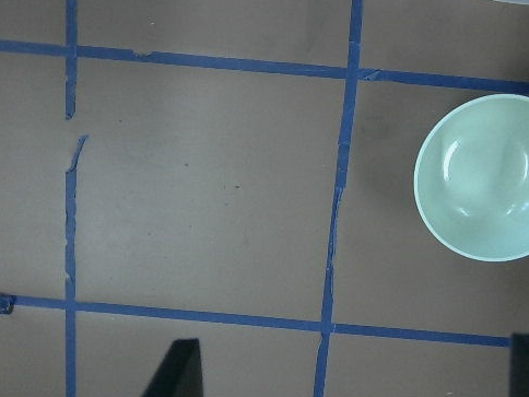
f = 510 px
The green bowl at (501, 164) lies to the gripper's right.
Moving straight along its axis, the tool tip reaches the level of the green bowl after 29.4 centimeters.
